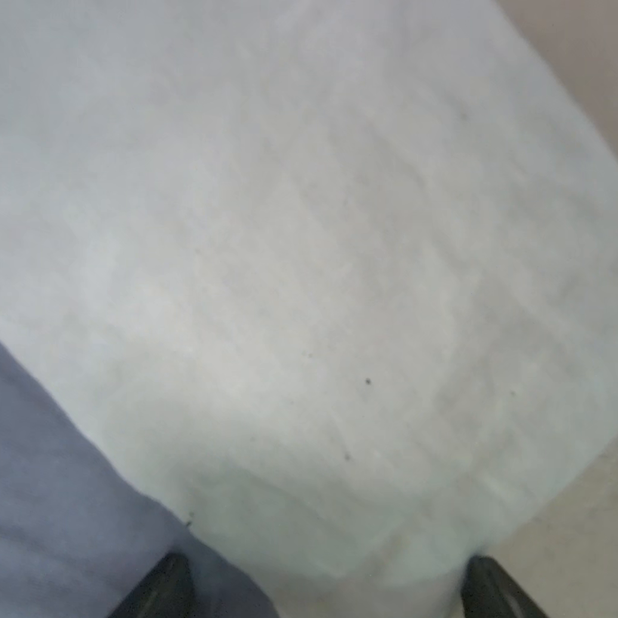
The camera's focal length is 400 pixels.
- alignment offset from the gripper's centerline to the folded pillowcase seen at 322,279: left by 2mm, up by 62mm
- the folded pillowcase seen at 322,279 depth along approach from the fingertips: 25mm
